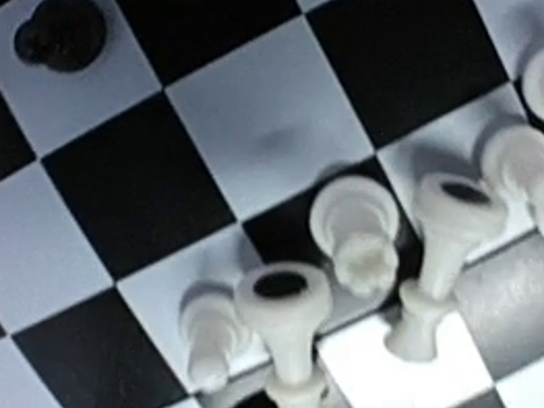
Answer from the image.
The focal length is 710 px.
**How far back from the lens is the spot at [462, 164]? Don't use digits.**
One hundred forty-three millimetres

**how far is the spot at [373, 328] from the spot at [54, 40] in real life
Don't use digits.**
Ninety millimetres

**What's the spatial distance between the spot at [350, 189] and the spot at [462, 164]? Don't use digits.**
Twenty-five millimetres

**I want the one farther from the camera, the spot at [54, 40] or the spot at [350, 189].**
The spot at [350, 189]

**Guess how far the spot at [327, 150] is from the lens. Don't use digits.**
One hundred forty-three millimetres

